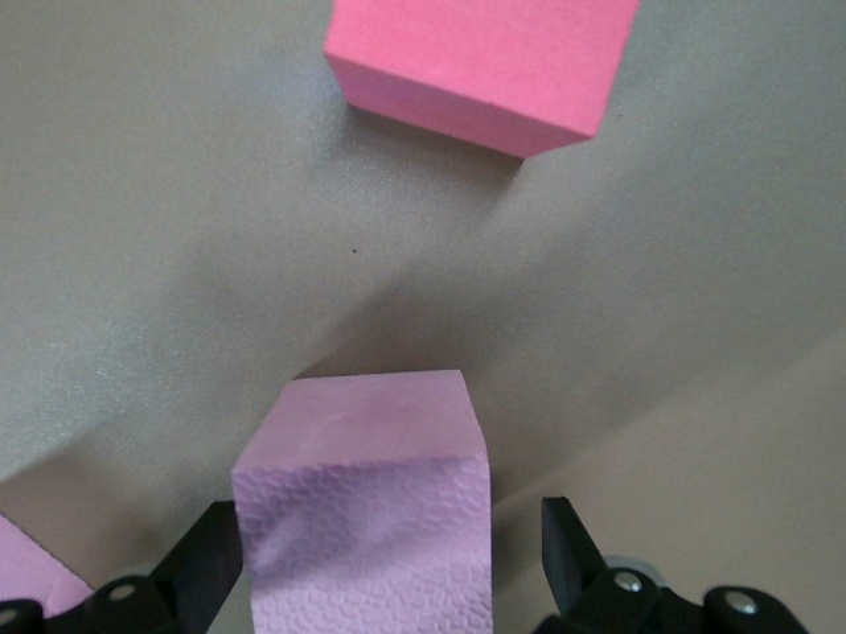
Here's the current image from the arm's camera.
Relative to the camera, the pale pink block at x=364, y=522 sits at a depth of 12 cm.
